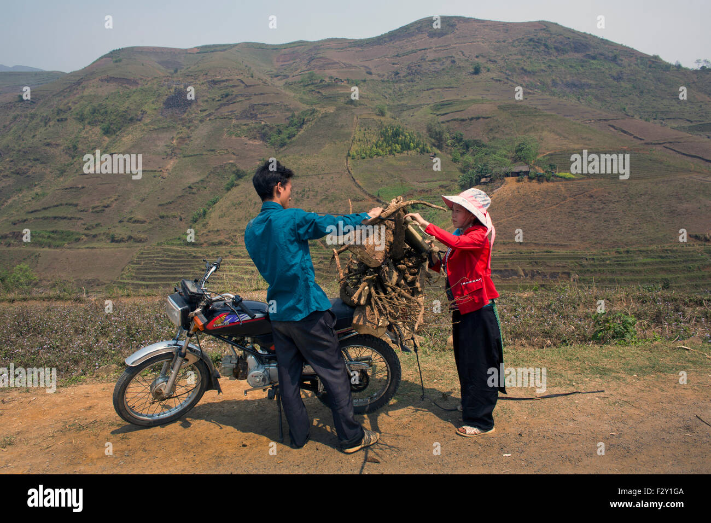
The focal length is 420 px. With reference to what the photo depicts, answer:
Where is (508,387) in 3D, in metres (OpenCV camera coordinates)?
(1.47, 1.21, 4.07)

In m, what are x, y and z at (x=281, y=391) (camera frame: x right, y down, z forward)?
(-0.56, 0.98, 3.21)

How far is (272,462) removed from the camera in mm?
3027

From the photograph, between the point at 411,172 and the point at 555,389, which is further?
the point at 411,172

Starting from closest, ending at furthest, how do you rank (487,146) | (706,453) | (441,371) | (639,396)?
(706,453), (639,396), (441,371), (487,146)

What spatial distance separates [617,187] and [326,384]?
164 feet

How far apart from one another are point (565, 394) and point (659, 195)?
155ft

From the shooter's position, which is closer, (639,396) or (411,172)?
(639,396)

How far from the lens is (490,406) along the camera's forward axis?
3.33m

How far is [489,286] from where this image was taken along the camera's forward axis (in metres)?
3.38

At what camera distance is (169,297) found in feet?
11.6

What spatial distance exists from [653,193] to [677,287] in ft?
66.8

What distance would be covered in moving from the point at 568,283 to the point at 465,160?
55.0m

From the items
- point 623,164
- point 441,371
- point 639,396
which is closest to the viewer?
point 639,396

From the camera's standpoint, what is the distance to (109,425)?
11.6 feet

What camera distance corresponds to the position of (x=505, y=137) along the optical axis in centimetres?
6481

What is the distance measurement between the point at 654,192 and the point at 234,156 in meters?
61.7

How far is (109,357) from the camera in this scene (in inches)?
195

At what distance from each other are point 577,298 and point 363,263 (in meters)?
4.56

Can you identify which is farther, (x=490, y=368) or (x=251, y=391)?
(x=251, y=391)

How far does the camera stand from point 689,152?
5944 cm

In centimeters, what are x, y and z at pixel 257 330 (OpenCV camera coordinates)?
(-79, 56, 344)
